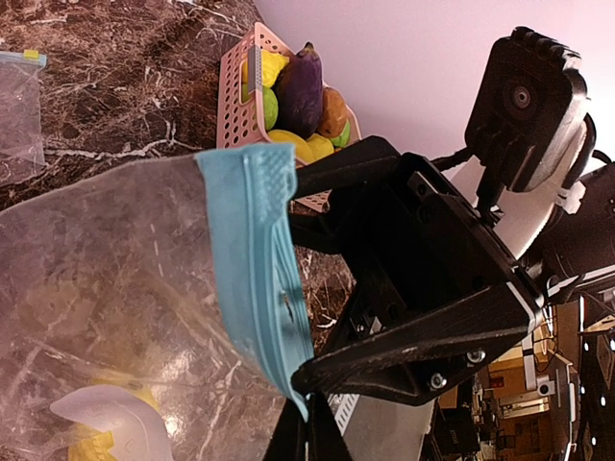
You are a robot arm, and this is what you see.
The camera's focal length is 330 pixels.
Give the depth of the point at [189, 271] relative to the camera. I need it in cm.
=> around 29.5cm
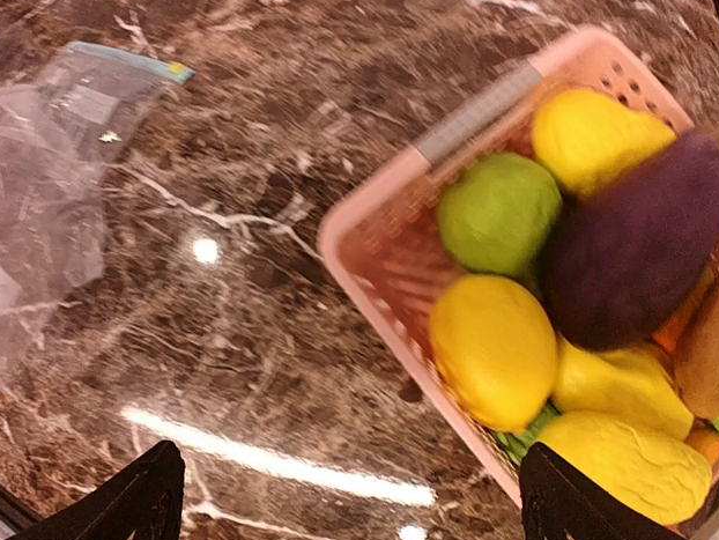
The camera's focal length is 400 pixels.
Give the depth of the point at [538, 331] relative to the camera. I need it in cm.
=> around 17.7cm
